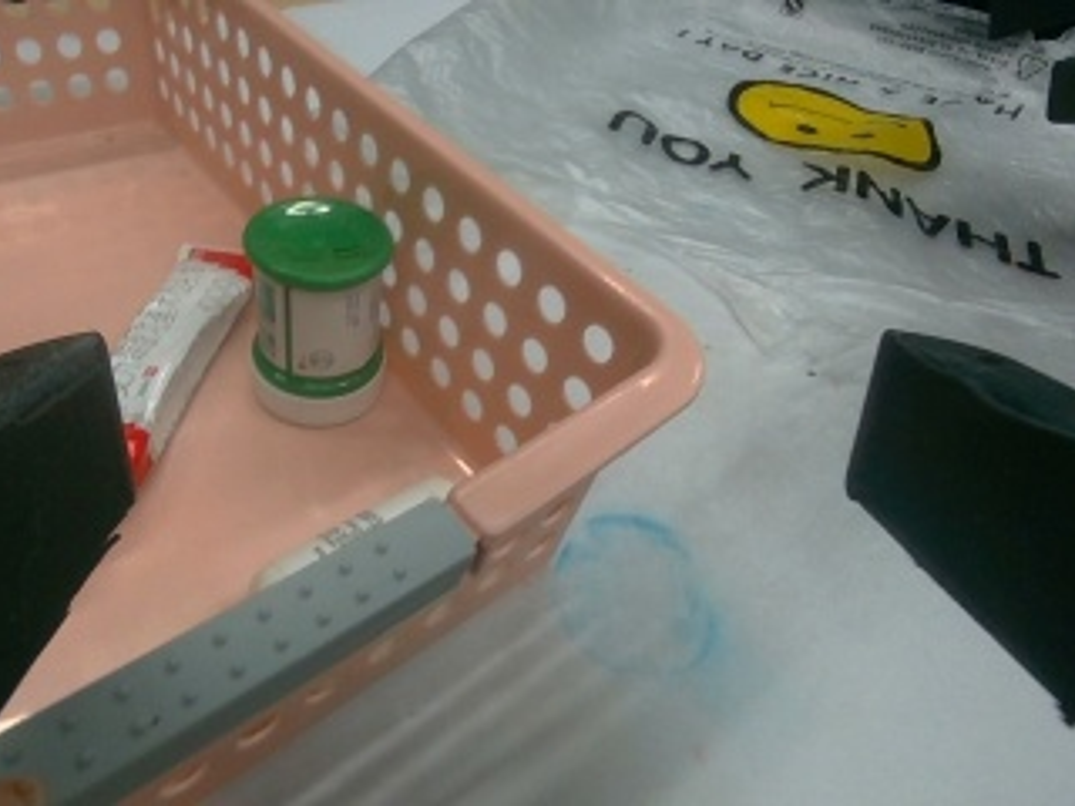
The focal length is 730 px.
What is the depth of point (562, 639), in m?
0.187
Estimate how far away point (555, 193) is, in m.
0.322
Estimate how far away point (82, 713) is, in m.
0.083
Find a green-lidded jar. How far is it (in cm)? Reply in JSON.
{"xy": [317, 243], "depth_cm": 19.2}
